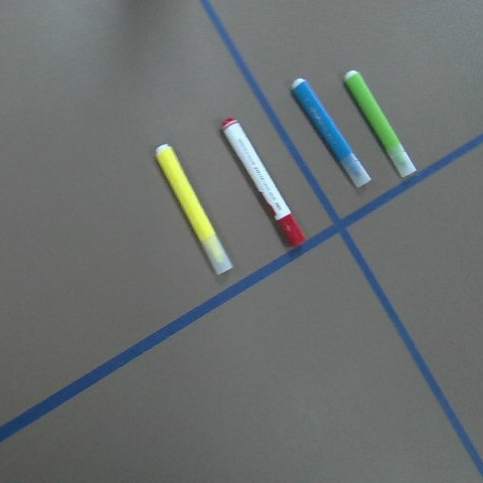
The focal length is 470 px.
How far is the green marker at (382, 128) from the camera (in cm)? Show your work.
Real size ≈ 12.8 cm
Edges: (348, 71), (409, 173)
Size in pixels = sqrt((409 - 348)^2 + (173 - 71)^2) = 119 px
Depth = focal length * real size / size in pixels = 470 * 12.8 / 119 = 50.6 cm
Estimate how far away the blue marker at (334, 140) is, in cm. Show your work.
Real size ≈ 12.6 cm
Edges: (295, 81), (363, 183)
Size in pixels = sqrt((363 - 295)^2 + (183 - 81)^2) = 123 px
Depth = focal length * real size / size in pixels = 470 * 12.6 / 123 = 48.1 cm
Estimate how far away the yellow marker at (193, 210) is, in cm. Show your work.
Real size ≈ 12.8 cm
Edges: (160, 146), (224, 271)
Size in pixels = sqrt((224 - 160)^2 + (271 - 146)^2) = 140 px
Depth = focal length * real size / size in pixels = 470 * 12.8 / 140 = 43.0 cm
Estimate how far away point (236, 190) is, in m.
0.443
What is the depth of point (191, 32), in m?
0.471
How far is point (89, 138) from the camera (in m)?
0.415
